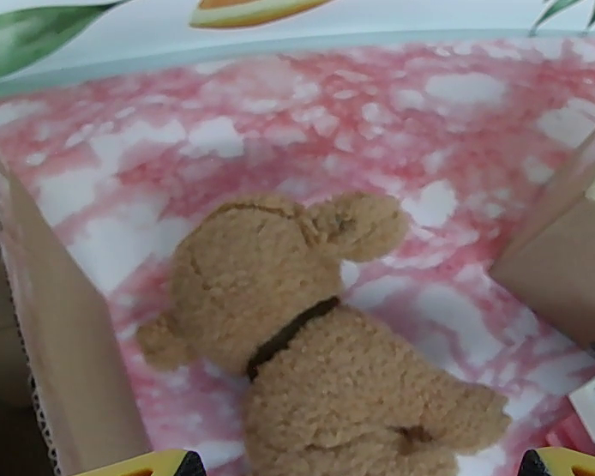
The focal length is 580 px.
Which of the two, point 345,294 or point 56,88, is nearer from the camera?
point 345,294

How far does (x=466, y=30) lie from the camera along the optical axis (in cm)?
57.0

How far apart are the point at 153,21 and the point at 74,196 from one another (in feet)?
0.569

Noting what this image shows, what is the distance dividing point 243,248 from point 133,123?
21.3cm

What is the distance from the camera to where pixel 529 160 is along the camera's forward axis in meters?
0.504

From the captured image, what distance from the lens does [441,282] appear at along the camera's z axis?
1.489ft

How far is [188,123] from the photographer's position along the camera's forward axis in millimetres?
488

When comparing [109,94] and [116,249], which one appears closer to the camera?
[116,249]

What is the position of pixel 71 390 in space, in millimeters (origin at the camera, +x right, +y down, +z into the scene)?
(-98, 66, 228)

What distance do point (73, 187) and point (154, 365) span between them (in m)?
0.173

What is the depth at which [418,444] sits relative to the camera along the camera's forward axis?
301 millimetres

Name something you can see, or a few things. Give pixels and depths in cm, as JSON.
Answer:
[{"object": "plush bear", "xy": [332, 387], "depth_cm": 30.6}]

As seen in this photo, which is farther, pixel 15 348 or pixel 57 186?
pixel 57 186

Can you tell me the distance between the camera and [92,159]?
467mm

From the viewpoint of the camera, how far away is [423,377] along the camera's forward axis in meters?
0.313

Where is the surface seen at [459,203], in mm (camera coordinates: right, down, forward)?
(138, -28, 481)

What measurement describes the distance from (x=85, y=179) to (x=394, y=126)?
0.899 ft

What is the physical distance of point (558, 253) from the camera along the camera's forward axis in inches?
14.40
